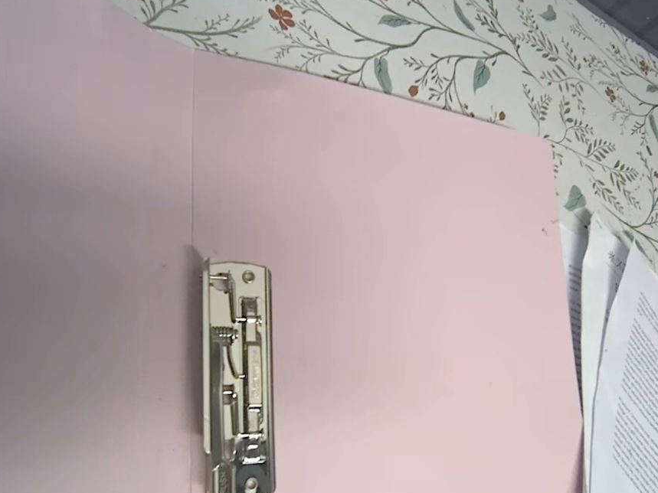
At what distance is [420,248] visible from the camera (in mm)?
305

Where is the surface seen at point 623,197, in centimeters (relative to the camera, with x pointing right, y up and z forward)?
(26.2, 3.9, 44.7)

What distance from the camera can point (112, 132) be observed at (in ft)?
0.79

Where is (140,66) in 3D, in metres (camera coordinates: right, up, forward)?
(-0.085, 0.075, 0.260)

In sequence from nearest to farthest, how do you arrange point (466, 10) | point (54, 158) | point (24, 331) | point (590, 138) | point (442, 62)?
1. point (24, 331)
2. point (54, 158)
3. point (442, 62)
4. point (466, 10)
5. point (590, 138)

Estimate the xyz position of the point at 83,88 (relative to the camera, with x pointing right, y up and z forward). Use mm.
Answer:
(-104, 61, 243)

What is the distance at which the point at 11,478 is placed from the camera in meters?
0.18

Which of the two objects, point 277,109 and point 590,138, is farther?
point 590,138

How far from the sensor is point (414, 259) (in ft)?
0.98

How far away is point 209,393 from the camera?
0.21 m

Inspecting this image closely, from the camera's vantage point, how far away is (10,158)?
21.8cm

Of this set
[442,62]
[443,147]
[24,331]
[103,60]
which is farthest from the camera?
[442,62]

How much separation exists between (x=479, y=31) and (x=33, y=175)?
32.7 centimetres

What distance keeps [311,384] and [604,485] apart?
0.743 feet

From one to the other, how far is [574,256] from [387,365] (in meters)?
0.20

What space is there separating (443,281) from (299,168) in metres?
0.10

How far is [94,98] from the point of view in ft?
0.80

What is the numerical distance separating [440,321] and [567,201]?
0.18 m

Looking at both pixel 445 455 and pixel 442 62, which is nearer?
pixel 445 455

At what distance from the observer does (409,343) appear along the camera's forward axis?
0.912 feet

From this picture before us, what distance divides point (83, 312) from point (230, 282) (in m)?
0.06

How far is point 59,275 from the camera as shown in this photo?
21.0 cm
